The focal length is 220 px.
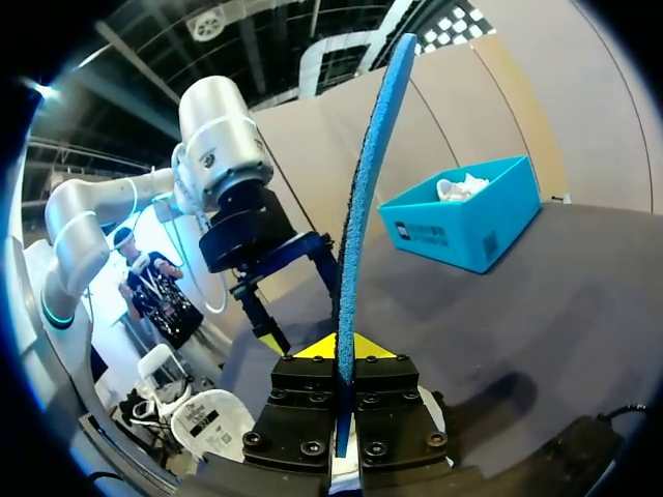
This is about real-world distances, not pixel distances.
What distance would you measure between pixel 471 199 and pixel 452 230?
78 millimetres

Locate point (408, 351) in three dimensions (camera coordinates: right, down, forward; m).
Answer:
(0.092, 0.143, 0.291)

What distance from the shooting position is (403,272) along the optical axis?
514 mm

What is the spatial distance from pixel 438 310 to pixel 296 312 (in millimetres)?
430

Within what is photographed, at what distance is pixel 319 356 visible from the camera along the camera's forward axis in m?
0.088

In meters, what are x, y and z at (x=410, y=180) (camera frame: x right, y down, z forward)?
(0.562, -0.646, 1.771)

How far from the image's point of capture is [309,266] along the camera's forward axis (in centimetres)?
169.8

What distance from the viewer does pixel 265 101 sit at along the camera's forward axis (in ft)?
14.591

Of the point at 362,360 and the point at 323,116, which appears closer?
the point at 362,360

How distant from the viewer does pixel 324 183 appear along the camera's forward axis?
5.310 feet

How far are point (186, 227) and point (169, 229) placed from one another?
6.89 inches

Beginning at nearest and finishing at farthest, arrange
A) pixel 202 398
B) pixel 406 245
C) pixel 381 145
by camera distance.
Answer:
pixel 381 145
pixel 202 398
pixel 406 245

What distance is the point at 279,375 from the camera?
0.238ft

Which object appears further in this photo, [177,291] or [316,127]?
[316,127]

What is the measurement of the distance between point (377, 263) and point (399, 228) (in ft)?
0.437

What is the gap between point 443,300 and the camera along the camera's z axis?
348mm

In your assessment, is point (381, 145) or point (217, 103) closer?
point (381, 145)

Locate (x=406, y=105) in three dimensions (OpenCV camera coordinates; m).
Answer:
(0.523, -1.300, 1.519)

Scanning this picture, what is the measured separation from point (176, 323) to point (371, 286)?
4.754 feet

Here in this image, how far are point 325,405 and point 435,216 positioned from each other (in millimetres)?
397

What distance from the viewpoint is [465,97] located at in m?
1.334

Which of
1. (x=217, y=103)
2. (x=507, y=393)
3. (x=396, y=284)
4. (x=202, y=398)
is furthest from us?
(x=396, y=284)

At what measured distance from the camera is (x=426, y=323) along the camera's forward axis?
12.77 inches
